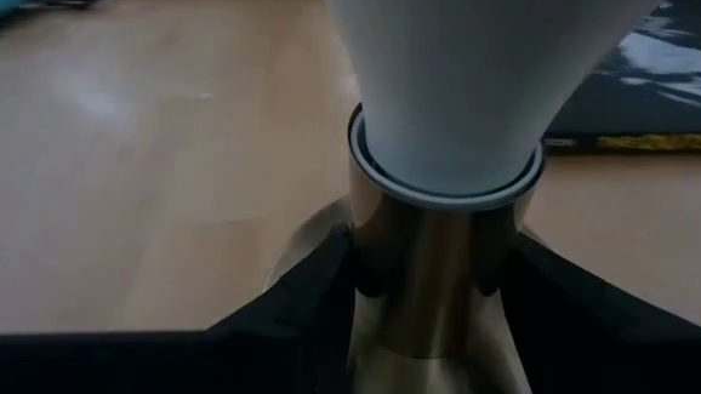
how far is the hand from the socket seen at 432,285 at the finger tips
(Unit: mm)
~27 mm.
